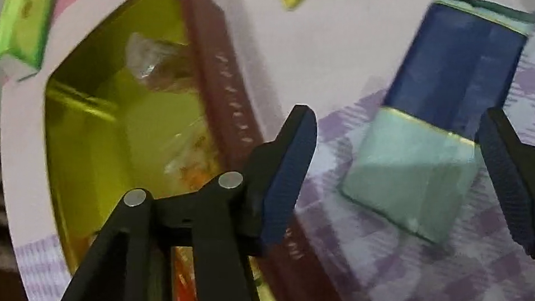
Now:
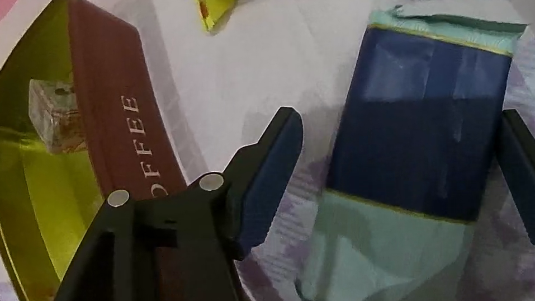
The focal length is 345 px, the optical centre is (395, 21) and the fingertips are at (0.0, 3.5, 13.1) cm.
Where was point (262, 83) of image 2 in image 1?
[330, 46]
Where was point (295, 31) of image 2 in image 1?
[355, 7]
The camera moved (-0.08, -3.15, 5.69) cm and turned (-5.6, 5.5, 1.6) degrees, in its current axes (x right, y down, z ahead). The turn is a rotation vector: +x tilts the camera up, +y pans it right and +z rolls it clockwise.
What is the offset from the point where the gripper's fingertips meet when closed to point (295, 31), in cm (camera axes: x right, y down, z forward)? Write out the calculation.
Same point in image 1: (355, 7)
Lens distortion: small
With the camera's turn undone = (355, 7) rotated by (5.6, -5.5, -1.6) degrees = (320, -26)
Disparity in y = -26 - 31 = -57 px
Pixels from centre = -26 - 21 = -47 px
Depth = (focal length × move down - pixels from centre × move ahead) / disparity = (345 × (-3.15) - (-47) × 5.69) / (-57) = (-1086.75 - (-267.43)) / (-57) = -819.32 / (-57) = 14.4 cm
Right of the camera = (x - centre x) × depth / focal length = (295 - 395) × 14.4 / 345 = -4.2 cm
Down from the camera = (y - centre y) × depth / focal length = (31 - 21) × 14.4 / 345 = 0.4 cm
From the fingertips = (right, down, depth) - fingertips = (-4.2, 0.4, 14.4) - (0.0, 3.5, 13.1) = (-4.2, -3.1, 1.3) cm
If I closed now, would that point be between the fingertips? no
